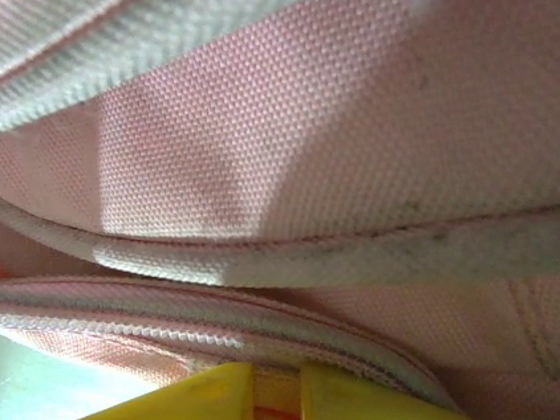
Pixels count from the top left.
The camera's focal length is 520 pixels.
[INFO] estimated depth of pixel [344, 92]: 7.0 cm
[INFO] camera depth of pixel [455, 240]: 7.2 cm
[INFO] closer one (pixel [376, 111], pixel [507, 394]): pixel [376, 111]
[INFO] pixel [275, 382] to pixel [344, 92] straight line: 5.2 cm
[INFO] estimated depth of pixel [275, 382]: 9.2 cm
[INFO] estimated 3D distance, pixel [376, 111] to pixel [507, 394]: 5.6 cm
